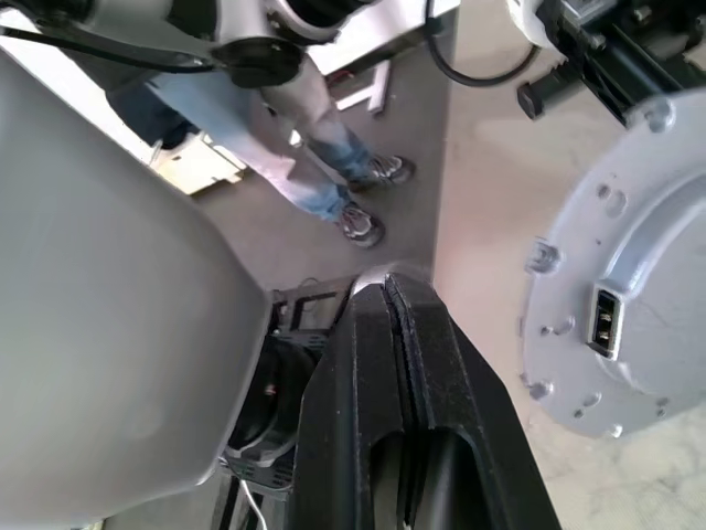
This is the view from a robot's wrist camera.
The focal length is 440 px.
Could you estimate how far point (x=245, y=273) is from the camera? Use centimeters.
29.1 centimeters
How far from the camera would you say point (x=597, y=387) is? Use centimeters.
12.0 centimeters
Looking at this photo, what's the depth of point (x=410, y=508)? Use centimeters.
6.3 centimeters
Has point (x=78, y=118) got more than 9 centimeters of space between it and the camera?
yes
